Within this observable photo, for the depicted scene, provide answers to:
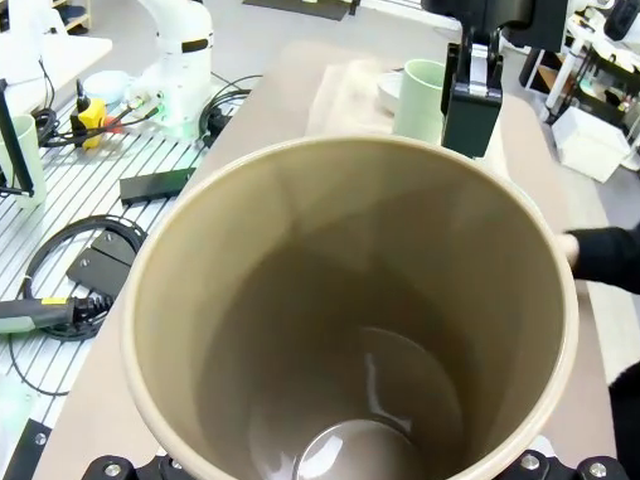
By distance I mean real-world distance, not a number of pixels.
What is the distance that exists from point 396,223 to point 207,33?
0.867 m

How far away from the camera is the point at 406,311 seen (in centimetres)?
14.6

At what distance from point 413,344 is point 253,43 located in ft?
10.711

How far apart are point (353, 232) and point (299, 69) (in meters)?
0.849

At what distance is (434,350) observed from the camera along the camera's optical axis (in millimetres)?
148

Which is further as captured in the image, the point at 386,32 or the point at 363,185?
the point at 386,32

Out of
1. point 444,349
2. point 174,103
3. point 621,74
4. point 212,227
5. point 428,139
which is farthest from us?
point 621,74

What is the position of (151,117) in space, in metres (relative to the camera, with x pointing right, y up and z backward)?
(-0.363, 0.264, -0.919)

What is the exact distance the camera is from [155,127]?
3.021 feet

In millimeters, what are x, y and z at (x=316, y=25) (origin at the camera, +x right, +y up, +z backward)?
(-45, 1735, -3433)

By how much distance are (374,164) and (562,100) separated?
319.5 cm

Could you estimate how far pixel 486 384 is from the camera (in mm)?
120

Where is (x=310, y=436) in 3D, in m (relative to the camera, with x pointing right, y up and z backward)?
(-0.004, -0.073, -0.159)

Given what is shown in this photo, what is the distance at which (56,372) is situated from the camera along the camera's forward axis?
1.769 feet

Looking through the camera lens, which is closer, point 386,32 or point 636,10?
point 636,10

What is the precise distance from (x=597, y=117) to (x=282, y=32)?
2.322m

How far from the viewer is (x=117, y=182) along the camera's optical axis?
2.657 ft

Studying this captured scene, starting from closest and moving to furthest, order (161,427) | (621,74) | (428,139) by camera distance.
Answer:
(161,427) < (428,139) < (621,74)

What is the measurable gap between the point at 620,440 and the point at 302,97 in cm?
75.3

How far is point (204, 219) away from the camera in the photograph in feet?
0.352

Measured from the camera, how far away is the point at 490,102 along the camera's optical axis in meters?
0.215

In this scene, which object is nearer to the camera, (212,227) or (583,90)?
(212,227)

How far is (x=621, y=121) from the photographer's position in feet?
8.016
